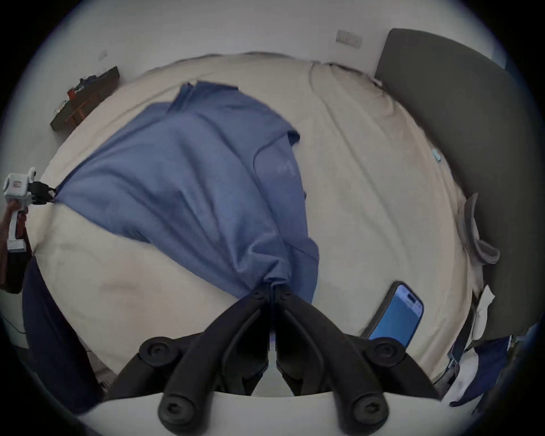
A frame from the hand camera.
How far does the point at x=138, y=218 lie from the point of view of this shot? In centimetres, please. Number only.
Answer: 15.0
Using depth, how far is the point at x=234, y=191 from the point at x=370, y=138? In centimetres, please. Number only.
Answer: 31.4
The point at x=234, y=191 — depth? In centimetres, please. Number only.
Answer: 17.1
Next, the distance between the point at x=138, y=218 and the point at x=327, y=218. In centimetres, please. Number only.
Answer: 23.0
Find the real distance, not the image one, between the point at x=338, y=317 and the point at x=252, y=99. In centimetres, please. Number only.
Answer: 41.9
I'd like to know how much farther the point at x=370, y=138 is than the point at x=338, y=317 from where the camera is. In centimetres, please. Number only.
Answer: 14.4
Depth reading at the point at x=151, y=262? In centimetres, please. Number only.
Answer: 14.8
